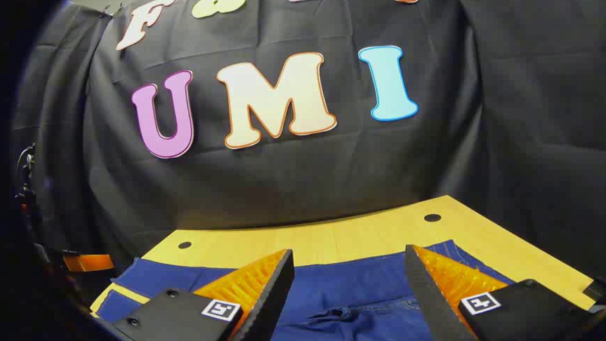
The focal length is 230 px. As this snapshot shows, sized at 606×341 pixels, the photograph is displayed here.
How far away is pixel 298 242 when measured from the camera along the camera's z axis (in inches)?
24.70

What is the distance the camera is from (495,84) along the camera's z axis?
1.985 ft

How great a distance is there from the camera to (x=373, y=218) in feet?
2.236

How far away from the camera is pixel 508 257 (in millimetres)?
306

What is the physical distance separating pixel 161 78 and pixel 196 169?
1.261 ft

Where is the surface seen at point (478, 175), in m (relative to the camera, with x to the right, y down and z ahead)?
(0.753, 0.043, 0.785)

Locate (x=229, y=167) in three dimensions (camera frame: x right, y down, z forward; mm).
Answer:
(-239, -8, 713)

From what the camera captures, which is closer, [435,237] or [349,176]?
[435,237]

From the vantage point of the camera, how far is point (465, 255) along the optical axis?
0.373 meters

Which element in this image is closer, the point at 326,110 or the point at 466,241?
the point at 466,241

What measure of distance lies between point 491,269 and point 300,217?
596 mm

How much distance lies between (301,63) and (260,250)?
639 millimetres

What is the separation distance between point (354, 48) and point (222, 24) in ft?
1.598

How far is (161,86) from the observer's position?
2.083 feet

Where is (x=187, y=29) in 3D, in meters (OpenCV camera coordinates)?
(-0.465, -0.555, 0.607)

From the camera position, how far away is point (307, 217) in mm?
767

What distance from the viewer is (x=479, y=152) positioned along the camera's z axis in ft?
2.487

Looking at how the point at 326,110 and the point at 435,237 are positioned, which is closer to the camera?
the point at 435,237

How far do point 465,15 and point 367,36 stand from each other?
54.5cm

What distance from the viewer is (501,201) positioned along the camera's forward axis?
0.729m

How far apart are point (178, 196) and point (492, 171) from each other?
50.29 inches
